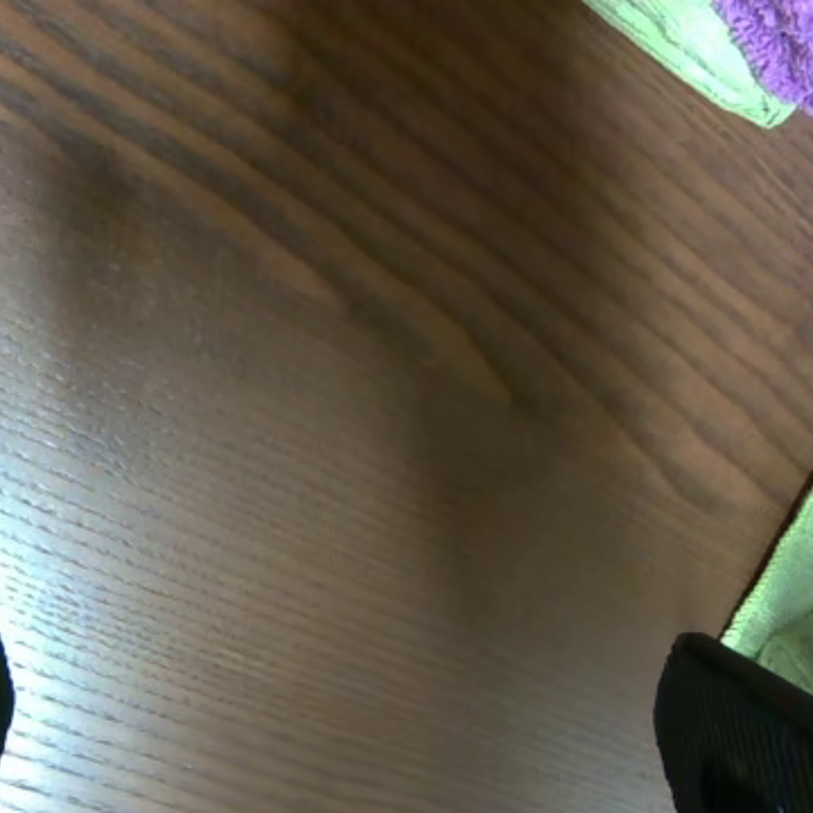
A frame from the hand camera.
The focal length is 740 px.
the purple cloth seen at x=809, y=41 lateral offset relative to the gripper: right 123 mm
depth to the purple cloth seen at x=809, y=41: 184 mm
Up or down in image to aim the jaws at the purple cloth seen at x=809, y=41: up
